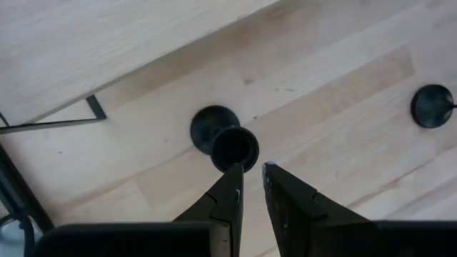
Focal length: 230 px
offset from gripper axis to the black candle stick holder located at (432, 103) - right: 12 inches; down: 1 inch
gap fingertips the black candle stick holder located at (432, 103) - 15 inches
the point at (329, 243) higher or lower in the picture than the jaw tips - lower
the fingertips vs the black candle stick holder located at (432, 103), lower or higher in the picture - lower
